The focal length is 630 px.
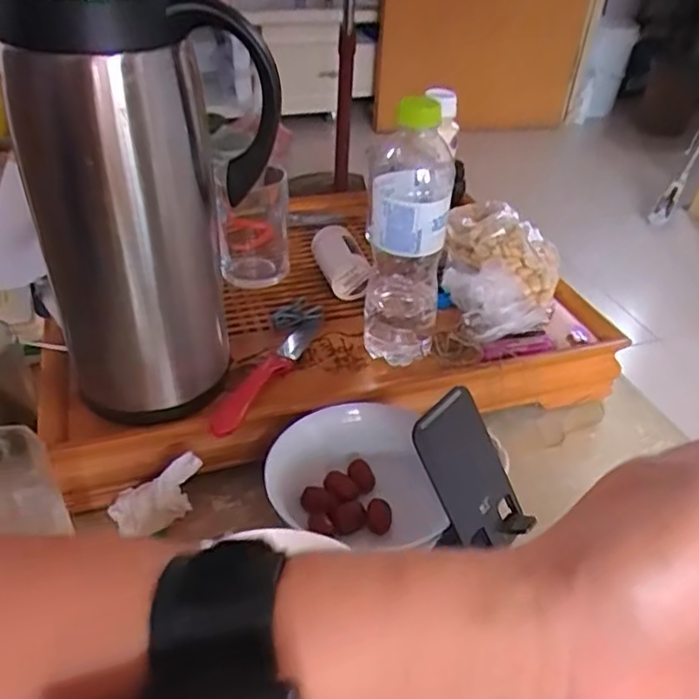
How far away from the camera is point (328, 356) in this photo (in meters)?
0.58

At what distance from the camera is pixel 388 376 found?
1.872ft

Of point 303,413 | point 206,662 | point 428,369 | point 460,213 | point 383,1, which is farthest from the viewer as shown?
point 383,1

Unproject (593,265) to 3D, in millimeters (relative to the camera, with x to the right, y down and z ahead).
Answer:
(796, -274, 2063)

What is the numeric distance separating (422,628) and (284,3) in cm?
243.9

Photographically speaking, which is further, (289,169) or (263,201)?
(289,169)

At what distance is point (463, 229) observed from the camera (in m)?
0.67

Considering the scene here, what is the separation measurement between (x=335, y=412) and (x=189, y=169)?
0.749 feet

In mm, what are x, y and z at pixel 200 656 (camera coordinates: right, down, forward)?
(-39, 81, 166)

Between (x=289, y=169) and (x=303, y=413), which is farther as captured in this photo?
(x=289, y=169)

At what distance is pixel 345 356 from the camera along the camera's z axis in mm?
589

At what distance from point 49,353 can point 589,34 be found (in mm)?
2564

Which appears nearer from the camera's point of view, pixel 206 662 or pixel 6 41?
pixel 206 662

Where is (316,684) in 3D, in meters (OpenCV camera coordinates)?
(-0.009, 0.089, 0.168)

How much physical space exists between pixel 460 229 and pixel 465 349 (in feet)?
0.51

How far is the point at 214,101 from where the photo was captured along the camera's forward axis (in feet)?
7.55

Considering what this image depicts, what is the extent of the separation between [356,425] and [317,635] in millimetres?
372

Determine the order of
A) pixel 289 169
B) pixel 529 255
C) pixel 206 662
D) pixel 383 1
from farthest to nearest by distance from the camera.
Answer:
1. pixel 383 1
2. pixel 289 169
3. pixel 529 255
4. pixel 206 662

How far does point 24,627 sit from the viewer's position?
183 millimetres

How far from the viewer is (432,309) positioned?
569mm

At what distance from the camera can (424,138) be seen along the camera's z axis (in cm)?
47.1

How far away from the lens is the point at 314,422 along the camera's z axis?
1.723 ft

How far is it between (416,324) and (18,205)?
0.40 m
